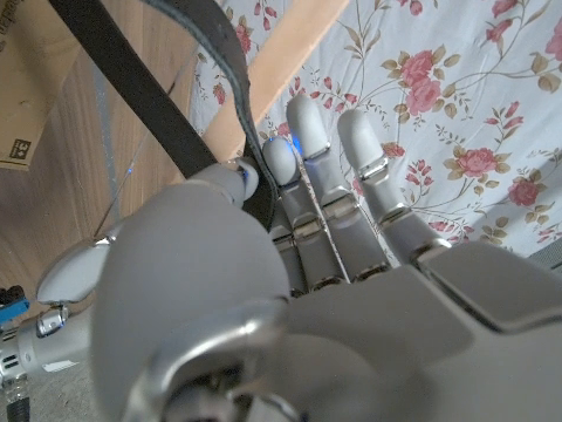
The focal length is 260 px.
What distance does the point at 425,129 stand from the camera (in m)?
0.536

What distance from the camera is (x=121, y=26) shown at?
39.7 centimetres

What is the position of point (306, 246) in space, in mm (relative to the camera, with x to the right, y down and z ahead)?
(11, 14, 114)

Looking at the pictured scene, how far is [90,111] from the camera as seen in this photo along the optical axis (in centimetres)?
41.4

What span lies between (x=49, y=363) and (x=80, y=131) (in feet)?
1.124

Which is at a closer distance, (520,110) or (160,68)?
(520,110)

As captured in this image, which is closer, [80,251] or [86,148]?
[80,251]

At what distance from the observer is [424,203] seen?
615 mm

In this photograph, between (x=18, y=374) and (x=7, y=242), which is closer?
(x=18, y=374)

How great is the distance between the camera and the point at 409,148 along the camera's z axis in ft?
1.858

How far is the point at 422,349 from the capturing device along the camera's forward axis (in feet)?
0.174

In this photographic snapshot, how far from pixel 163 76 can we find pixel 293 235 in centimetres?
55.2

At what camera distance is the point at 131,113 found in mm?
498

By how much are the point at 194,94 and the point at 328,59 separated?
355mm

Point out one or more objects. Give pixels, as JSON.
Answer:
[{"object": "bar", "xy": [292, 59]}, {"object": "belt", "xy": [138, 87]}]

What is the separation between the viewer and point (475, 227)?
617 millimetres

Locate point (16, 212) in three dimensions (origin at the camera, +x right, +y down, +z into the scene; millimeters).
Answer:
(-402, 3, 377)

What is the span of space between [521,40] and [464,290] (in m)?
0.542
